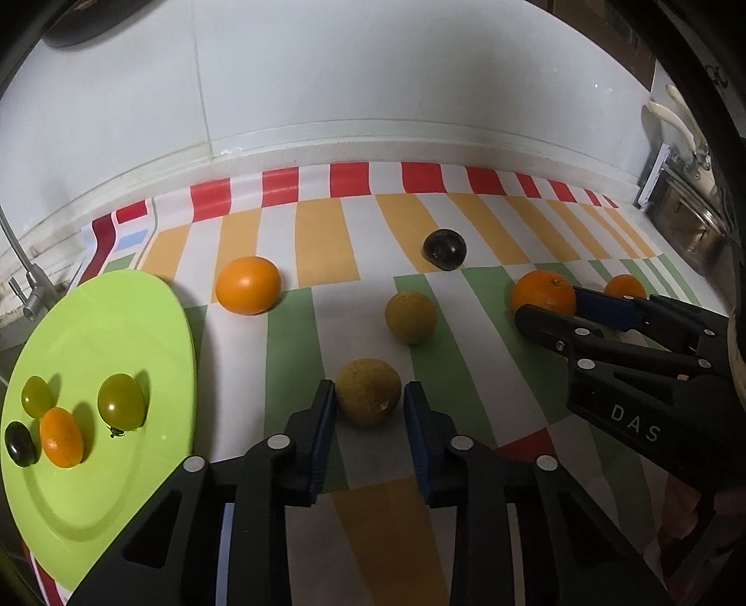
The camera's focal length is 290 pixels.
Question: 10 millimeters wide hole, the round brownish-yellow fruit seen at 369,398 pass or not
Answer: No.

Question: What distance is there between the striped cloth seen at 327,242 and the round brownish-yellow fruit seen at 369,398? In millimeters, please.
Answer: 128

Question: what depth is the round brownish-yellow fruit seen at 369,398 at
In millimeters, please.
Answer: 108

